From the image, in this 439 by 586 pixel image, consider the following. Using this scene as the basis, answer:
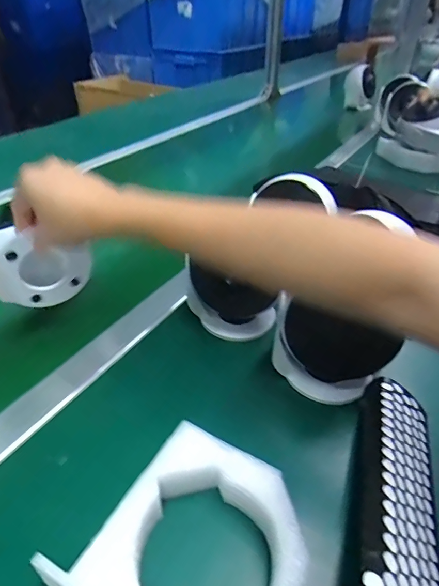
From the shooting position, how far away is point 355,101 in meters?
1.244

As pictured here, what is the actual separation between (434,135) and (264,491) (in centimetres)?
80.3

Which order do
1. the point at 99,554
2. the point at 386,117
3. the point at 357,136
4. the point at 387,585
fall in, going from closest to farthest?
the point at 387,585, the point at 99,554, the point at 386,117, the point at 357,136

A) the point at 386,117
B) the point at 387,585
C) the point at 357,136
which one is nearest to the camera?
the point at 387,585

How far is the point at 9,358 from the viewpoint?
48.3cm

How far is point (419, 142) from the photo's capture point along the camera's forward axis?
0.815 meters

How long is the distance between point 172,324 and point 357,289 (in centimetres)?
24.5

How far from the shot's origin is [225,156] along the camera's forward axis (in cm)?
146.1

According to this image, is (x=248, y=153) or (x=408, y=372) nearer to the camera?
(x=408, y=372)

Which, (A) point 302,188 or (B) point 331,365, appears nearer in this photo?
(B) point 331,365

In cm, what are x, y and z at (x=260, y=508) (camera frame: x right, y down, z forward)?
(2.7, 14.1, 25.7)

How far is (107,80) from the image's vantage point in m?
1.914

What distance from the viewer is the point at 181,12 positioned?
5.416ft

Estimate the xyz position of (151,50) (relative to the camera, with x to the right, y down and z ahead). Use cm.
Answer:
(-32.3, -115.4, 186.8)

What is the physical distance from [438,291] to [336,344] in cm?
13.6

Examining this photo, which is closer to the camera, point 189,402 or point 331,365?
point 331,365

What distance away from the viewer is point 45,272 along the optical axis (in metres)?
0.390

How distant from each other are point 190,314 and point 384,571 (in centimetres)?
29.2

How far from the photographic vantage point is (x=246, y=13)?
1.690m

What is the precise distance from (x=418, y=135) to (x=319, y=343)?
0.670 m

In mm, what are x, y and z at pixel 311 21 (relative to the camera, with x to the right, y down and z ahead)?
(557, -1641, 2374)

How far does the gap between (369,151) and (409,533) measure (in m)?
0.832

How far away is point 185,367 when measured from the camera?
43.3 cm
